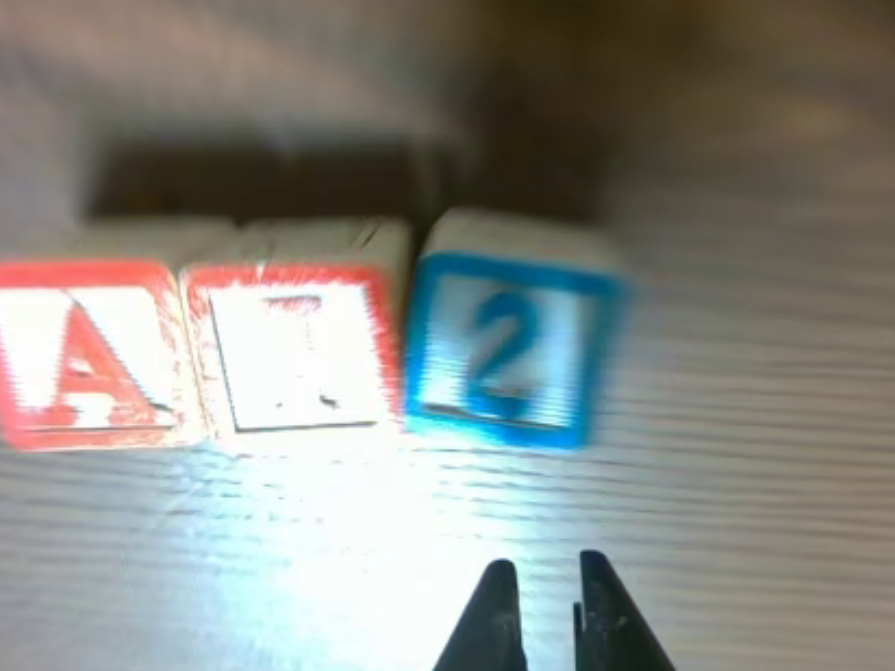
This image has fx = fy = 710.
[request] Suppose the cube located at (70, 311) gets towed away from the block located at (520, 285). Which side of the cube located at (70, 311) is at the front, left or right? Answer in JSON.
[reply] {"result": "left"}
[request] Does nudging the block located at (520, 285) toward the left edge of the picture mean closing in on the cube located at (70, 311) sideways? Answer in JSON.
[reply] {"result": "yes"}
